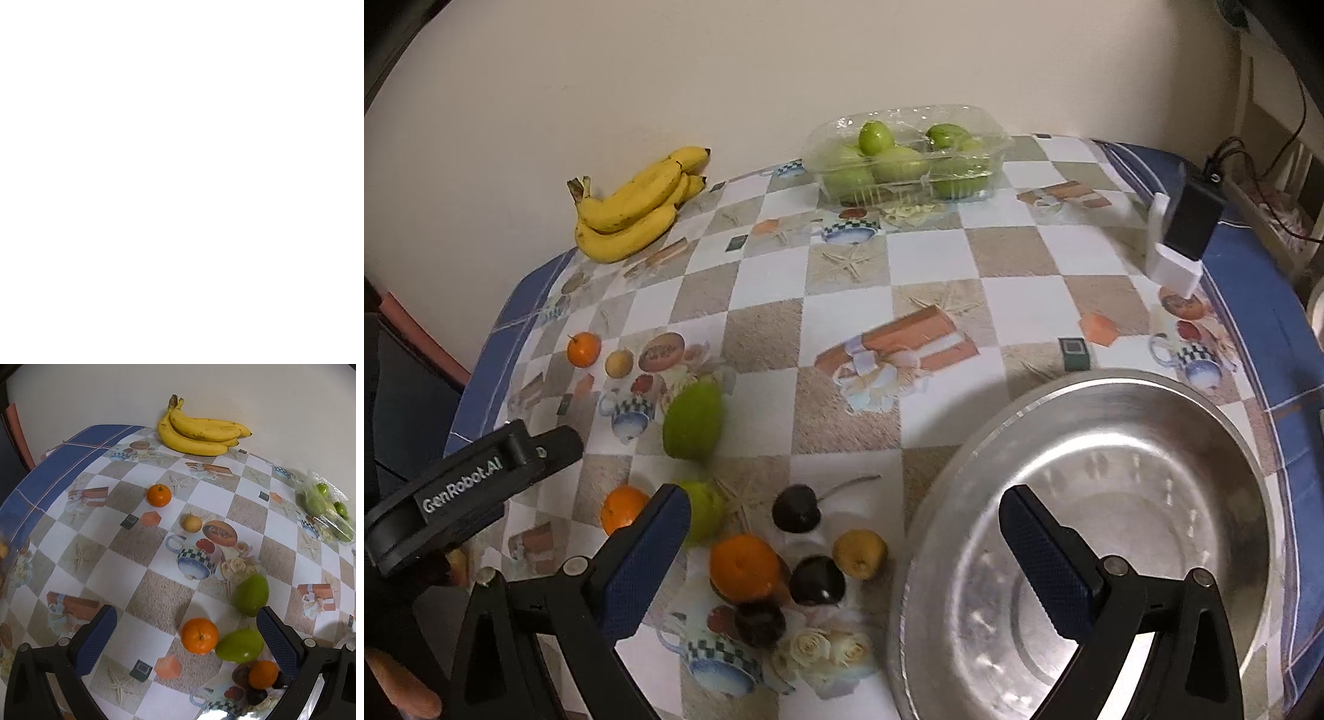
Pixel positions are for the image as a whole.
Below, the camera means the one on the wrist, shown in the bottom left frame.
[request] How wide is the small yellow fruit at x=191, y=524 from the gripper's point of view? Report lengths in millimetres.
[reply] 27
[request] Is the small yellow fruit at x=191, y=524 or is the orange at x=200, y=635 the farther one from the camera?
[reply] small yellow fruit
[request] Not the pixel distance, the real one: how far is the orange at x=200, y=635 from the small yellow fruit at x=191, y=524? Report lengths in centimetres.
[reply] 13.9
